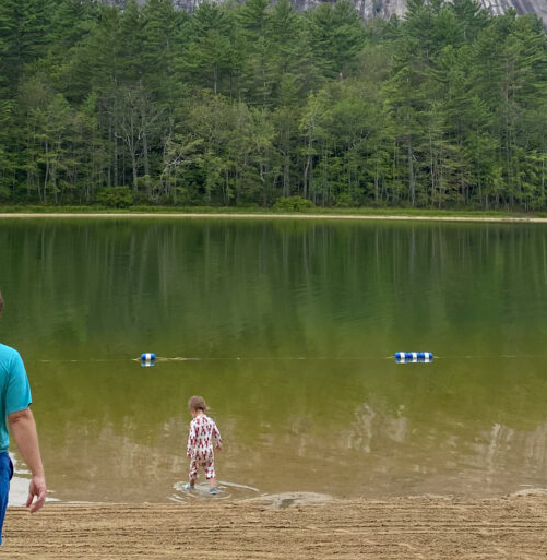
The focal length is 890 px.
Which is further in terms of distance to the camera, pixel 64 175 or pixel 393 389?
pixel 64 175

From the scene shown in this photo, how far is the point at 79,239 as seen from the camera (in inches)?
1886

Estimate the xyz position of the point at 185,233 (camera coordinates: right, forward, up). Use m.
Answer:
(-5.51, 55.24, 2.95)

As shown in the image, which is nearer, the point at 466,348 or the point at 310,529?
the point at 310,529

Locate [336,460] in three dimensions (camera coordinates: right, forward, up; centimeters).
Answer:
(80, 1172, -227)

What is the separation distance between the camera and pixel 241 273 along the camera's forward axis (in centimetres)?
3334

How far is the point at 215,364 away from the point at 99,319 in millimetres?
5850

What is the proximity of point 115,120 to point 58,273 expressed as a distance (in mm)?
49031

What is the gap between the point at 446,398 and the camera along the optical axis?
1525 centimetres

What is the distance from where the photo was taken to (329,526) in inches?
338

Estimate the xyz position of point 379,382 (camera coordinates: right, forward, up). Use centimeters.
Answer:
(190, 1634, -181)

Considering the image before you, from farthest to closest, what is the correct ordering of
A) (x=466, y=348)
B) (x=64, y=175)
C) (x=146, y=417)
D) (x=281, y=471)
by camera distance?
(x=64, y=175)
(x=466, y=348)
(x=146, y=417)
(x=281, y=471)

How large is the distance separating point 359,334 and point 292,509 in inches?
481

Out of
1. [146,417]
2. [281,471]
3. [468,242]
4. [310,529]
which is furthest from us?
[468,242]

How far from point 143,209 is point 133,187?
5452mm

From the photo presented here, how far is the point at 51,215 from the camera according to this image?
227 ft

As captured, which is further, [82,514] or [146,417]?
[146,417]

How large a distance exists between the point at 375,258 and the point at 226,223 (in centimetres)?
2805

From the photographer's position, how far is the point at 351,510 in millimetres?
9193

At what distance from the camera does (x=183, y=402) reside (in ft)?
47.9

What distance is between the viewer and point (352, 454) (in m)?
12.0

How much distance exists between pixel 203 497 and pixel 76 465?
1.95 metres

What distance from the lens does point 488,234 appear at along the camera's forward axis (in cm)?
6049
